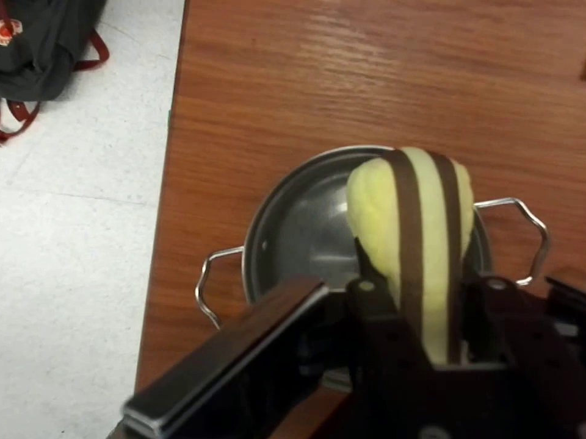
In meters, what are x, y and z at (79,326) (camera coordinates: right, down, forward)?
(-0.507, 0.257, 1.119)

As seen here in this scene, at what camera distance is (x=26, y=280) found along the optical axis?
1.14 m

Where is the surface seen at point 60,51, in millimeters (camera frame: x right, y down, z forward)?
(-491, -357, 1000)

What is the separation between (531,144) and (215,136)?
0.19 metres

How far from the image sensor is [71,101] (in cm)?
109.9

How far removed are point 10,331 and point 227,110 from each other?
1.15 meters

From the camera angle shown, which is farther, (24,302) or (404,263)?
(24,302)

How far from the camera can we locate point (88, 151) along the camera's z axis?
1.10 meters

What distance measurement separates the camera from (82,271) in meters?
1.11

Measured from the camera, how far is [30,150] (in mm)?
1126

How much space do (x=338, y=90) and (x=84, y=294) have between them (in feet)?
3.38

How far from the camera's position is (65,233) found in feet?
3.67

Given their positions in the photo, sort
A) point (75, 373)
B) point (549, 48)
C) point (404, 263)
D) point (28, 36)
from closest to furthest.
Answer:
point (404, 263) → point (549, 48) → point (28, 36) → point (75, 373)

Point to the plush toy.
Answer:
(411,201)

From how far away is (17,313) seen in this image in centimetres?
114.9

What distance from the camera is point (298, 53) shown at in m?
0.26

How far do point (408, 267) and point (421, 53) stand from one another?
0.18 meters

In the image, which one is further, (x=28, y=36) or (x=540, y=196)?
(x=28, y=36)
